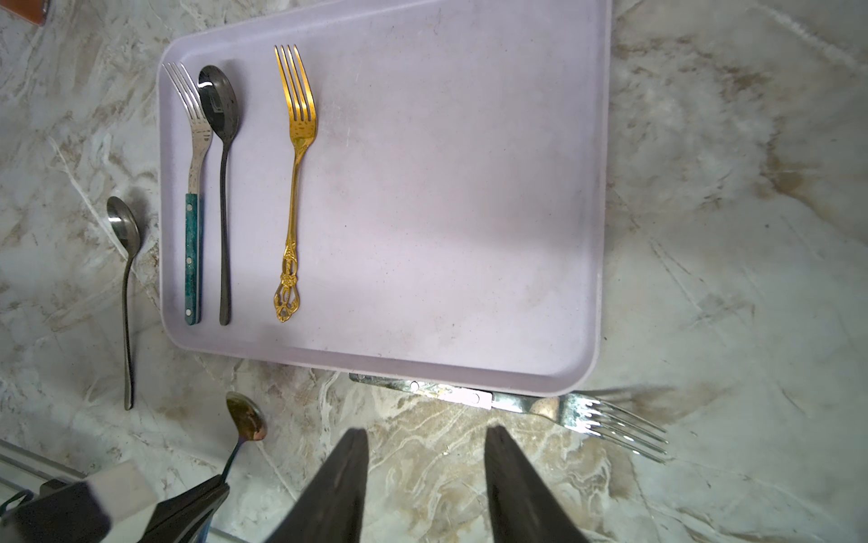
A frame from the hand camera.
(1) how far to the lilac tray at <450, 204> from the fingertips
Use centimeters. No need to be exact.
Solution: 16 centimeters
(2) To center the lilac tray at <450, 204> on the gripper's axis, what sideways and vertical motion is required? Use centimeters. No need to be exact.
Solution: right by 2 centimeters / up by 3 centimeters
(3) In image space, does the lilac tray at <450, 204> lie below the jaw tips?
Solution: no
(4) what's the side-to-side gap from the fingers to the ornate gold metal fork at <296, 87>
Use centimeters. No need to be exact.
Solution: left by 11 centimeters
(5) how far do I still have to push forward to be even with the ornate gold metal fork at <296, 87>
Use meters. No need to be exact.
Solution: 0.22 meters
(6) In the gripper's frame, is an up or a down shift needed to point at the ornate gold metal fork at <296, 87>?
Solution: up
